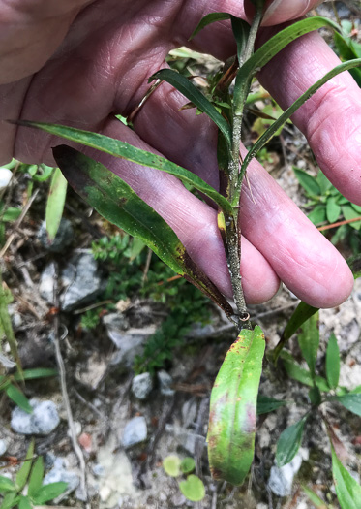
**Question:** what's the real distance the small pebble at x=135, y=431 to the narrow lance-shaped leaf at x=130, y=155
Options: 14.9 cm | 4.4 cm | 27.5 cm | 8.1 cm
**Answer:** 14.9 cm

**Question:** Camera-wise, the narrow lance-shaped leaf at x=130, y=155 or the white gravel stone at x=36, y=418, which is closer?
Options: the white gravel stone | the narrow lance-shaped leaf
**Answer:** the narrow lance-shaped leaf

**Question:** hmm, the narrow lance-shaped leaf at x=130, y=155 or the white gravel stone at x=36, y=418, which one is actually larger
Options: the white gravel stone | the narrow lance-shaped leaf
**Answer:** the narrow lance-shaped leaf

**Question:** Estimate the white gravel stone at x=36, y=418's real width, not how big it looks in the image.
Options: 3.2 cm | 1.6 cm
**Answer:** 1.6 cm

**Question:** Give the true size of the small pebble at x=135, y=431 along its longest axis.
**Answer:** 1.7 cm.

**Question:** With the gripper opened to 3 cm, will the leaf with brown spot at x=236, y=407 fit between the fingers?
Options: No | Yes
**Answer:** Yes

